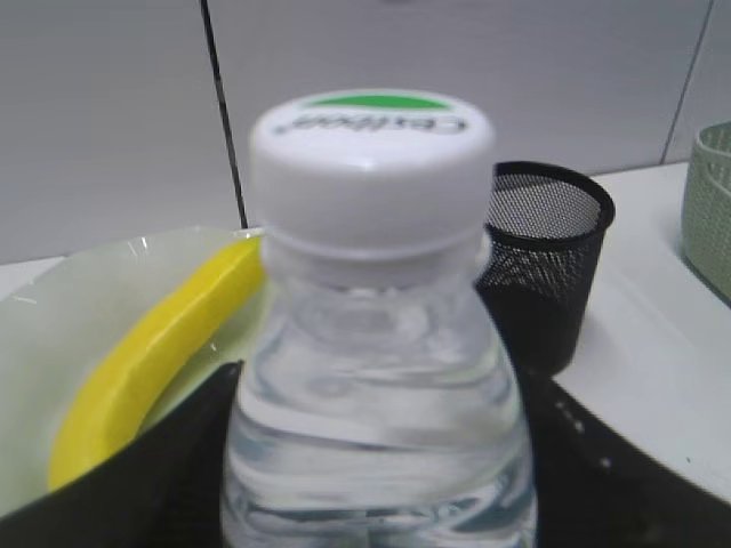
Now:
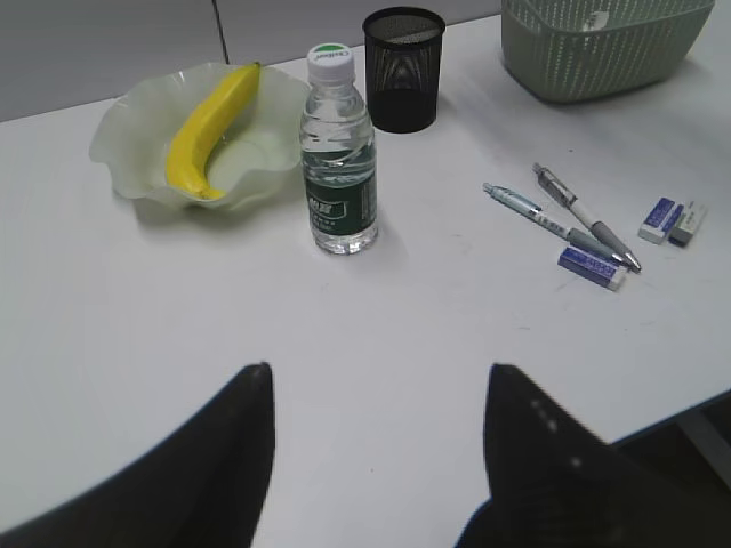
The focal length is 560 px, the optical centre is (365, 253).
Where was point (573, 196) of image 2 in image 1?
out of view
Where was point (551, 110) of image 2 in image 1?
out of view
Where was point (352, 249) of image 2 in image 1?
out of view
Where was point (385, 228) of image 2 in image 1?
out of view
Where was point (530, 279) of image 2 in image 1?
out of view
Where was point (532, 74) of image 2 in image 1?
out of view
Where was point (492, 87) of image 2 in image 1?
[668, 293]
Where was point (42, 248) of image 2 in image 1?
out of view
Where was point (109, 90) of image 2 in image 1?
[56, 246]
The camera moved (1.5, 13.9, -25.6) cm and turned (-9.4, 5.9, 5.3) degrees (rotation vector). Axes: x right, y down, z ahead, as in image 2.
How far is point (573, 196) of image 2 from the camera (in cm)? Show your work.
In image 1: out of view, so can't triangulate
Depth by eye ≈ 51.0 cm
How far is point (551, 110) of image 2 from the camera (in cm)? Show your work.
In image 1: out of view, so can't triangulate
Depth by eye ≈ 62.1 cm
